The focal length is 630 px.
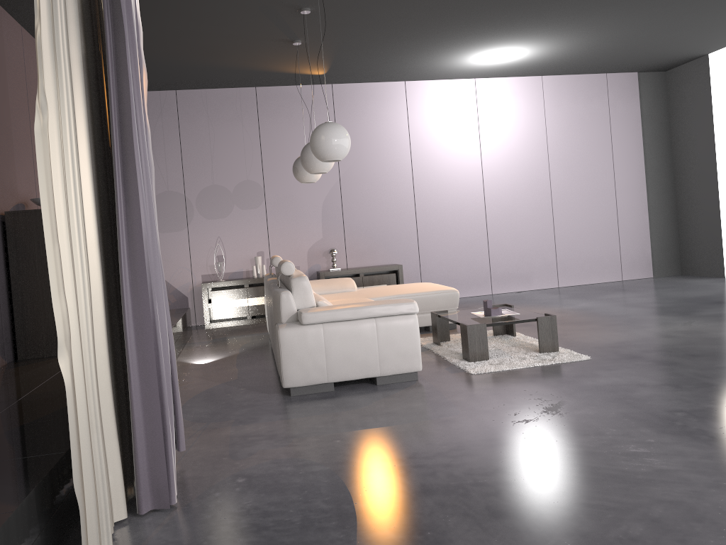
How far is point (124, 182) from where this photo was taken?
93.7 inches

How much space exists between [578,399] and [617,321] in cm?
264

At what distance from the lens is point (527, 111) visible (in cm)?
882

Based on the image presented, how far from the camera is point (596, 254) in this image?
9.01 m

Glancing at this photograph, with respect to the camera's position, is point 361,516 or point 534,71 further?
point 534,71

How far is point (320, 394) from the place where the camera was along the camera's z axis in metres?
4.02

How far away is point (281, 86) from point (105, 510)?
6.73 m

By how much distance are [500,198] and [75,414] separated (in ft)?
24.5

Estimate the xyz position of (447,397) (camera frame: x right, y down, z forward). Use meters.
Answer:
(0.50, 0.92, 3.71)

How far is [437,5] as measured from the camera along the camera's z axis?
18.6 feet

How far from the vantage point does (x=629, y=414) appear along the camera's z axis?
3.12 meters

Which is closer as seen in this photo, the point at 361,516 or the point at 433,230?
the point at 361,516

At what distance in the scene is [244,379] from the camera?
183 inches

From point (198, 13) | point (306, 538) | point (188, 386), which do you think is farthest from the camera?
point (198, 13)

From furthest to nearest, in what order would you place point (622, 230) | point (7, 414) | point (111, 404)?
point (622, 230) → point (7, 414) → point (111, 404)

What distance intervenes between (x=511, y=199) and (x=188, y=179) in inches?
172

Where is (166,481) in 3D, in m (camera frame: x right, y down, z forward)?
(-0.76, 0.92, 2.42)

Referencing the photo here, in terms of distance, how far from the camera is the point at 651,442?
2731mm

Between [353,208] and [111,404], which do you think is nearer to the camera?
[111,404]

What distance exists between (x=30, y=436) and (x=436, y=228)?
21.4ft

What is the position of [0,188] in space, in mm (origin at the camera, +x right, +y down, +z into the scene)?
(-2638, -385, 4568)

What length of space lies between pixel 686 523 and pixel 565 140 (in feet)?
24.7

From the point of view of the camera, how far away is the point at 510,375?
162 inches
